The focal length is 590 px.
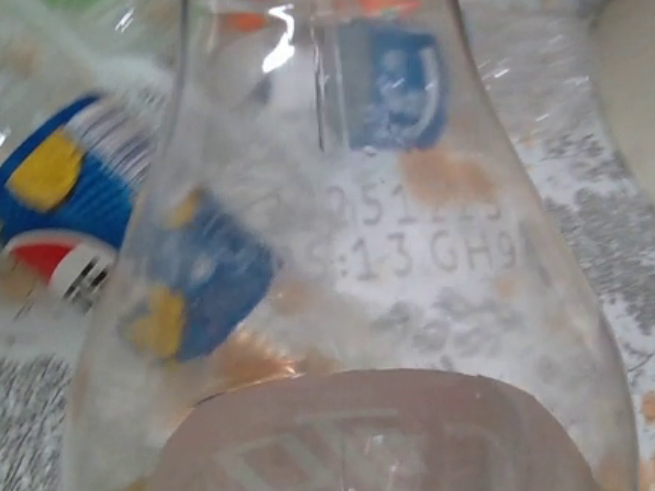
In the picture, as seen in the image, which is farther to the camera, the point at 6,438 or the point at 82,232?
the point at 6,438

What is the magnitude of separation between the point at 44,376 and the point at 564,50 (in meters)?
0.263

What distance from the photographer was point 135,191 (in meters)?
0.173

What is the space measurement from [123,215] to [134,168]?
0.049ft

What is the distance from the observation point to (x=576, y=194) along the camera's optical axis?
1.262ft

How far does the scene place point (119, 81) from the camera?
24.7 cm

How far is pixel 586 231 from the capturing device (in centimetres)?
37.8

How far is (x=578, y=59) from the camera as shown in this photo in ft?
0.940

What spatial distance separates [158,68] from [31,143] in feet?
0.343

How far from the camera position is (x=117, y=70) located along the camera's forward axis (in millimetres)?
248

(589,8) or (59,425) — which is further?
(589,8)

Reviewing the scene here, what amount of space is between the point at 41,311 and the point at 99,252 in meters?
0.055

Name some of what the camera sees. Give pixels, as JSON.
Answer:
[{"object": "clear bottle", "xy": [349, 302]}]

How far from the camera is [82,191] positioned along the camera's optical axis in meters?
0.167

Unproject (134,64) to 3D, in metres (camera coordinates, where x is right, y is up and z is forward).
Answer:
(-0.080, 0.074, 0.252)

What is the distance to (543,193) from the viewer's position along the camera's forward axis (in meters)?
0.367

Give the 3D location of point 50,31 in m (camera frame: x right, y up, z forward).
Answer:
(-0.107, 0.083, 0.239)

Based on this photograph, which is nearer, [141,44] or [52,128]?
[52,128]
